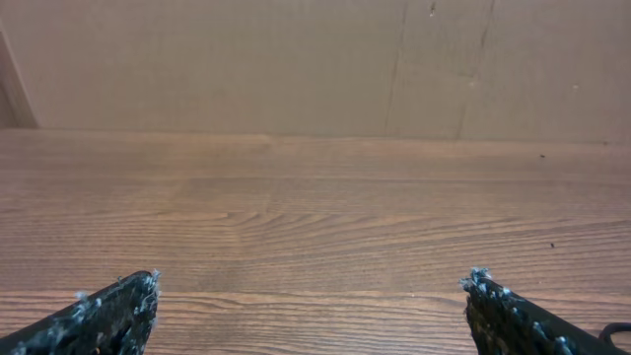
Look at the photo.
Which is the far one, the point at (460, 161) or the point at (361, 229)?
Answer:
the point at (460, 161)
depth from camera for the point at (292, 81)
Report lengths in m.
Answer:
0.574 m
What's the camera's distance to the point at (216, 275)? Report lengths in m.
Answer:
0.314 m
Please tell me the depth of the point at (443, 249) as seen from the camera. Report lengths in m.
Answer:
0.355 m
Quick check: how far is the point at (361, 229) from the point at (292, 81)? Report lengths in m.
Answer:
0.318 m
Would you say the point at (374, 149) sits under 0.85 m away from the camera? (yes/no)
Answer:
yes
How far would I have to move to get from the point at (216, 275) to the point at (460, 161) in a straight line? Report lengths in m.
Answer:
0.435 m
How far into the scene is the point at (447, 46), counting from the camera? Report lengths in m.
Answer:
0.553 m
